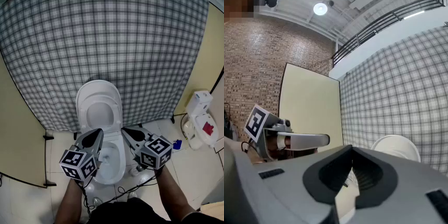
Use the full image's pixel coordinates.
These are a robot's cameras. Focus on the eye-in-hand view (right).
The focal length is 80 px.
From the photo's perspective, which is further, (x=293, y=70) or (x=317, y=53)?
(x=317, y=53)

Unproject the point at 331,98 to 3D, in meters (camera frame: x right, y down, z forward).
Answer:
(-0.075, -0.209, 1.217)

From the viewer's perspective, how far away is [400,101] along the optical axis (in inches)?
18.92

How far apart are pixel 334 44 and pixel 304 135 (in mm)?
4593

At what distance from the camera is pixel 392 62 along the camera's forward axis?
0.507m

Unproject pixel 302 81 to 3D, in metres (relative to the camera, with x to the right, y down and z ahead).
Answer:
(-0.446, -0.387, 0.963)

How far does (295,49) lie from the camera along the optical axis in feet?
7.303

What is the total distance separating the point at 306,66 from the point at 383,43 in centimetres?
243.2

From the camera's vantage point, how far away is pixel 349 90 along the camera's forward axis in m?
1.094

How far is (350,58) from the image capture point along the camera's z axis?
1969 millimetres

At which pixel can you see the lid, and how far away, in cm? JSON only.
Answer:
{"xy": [397, 147], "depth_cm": 34.1}

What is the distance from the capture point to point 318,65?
2.763m

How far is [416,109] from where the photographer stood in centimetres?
37.6

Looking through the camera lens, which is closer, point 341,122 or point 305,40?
point 341,122

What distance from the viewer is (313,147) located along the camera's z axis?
0.491ft

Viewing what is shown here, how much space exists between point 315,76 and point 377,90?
86.3 centimetres

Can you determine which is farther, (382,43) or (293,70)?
(382,43)

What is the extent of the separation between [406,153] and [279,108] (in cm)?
114.2
